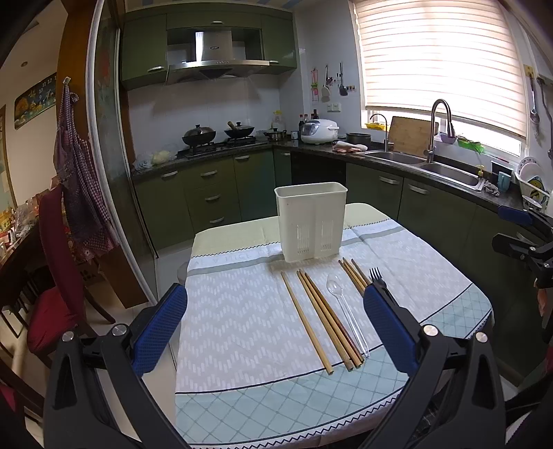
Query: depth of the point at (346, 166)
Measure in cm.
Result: It's about 121.3 centimeters away.
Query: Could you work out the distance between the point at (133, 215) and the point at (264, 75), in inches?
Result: That's roughly 81.5 inches.
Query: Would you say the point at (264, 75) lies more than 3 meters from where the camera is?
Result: no
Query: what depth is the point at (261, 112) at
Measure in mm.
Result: 2216 millimeters.
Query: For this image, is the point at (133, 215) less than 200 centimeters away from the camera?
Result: yes
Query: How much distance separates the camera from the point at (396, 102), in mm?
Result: 1241 millimeters.
